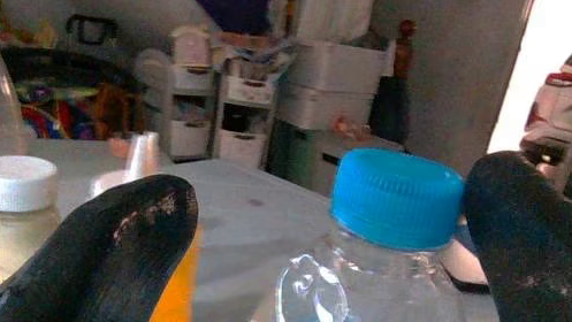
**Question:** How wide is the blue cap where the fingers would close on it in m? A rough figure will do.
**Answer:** 0.03 m

